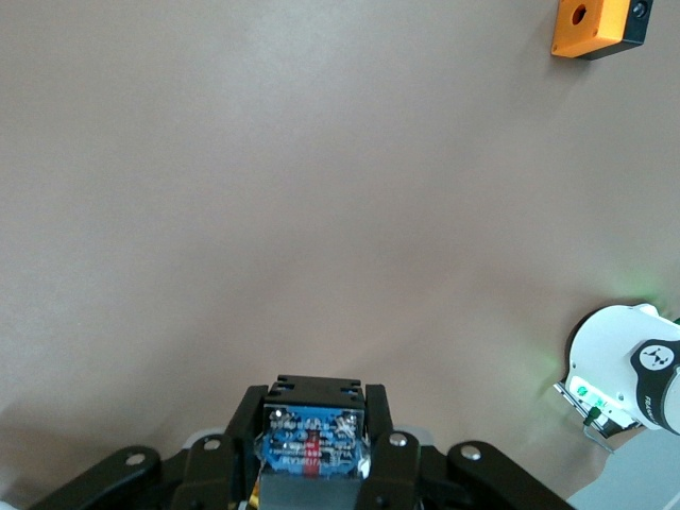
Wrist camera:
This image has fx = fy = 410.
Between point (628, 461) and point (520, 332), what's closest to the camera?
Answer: point (520, 332)
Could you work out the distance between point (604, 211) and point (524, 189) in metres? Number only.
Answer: 0.142
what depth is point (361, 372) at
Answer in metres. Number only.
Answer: 0.564
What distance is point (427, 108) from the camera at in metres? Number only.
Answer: 0.506
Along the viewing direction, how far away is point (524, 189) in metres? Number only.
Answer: 0.560
